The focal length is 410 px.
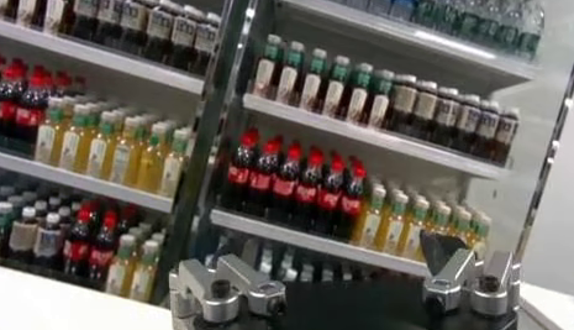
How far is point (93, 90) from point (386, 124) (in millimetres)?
1055

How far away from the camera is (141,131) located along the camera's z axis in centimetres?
128.8

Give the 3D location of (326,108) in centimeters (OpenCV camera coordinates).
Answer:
(12.5, -17.6, 126.3)

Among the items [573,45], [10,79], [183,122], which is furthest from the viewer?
[183,122]

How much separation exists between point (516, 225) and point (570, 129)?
0.91 meters

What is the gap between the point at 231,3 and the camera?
3.565 ft

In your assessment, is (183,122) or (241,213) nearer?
(241,213)

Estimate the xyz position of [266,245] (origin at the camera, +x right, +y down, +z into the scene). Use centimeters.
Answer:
(-6.9, 28.0, 145.4)

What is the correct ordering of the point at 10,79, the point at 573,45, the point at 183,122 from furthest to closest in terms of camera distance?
the point at 183,122
the point at 10,79
the point at 573,45

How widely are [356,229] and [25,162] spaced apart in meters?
0.98

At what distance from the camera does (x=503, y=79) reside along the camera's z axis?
134.9 centimetres

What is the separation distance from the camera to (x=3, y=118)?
1.26m

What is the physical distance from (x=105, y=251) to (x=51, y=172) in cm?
27.4

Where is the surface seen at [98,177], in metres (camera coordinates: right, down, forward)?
(-0.551, 0.036, 1.269)

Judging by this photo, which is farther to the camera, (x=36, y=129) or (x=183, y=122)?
(x=183, y=122)

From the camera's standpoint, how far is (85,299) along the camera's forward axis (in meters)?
0.50

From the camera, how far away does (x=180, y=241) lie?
1168 mm

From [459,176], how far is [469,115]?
40.7 centimetres

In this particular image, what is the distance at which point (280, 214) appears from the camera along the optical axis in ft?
4.20

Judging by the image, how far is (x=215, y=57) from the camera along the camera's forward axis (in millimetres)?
1113

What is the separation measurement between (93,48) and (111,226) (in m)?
0.52

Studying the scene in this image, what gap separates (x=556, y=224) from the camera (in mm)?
1822
